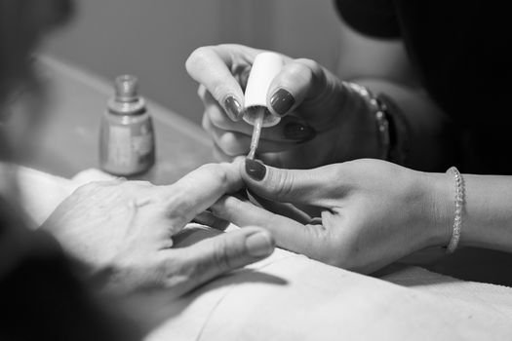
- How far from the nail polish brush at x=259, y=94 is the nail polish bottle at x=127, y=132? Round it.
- 0.12 meters
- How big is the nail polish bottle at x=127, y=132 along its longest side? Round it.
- 0.06 meters
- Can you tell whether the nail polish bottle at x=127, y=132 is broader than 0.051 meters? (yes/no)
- No
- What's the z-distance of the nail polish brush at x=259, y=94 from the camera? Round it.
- 0.49 meters
